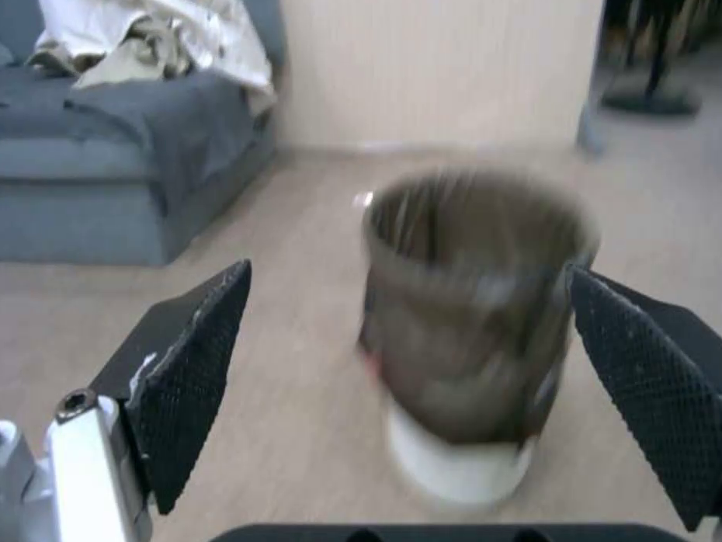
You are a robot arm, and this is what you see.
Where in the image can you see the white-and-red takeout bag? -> white-and-red takeout bag not visible
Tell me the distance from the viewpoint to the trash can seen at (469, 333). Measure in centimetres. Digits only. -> 33.3
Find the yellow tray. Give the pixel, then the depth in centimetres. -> yellow tray not visible
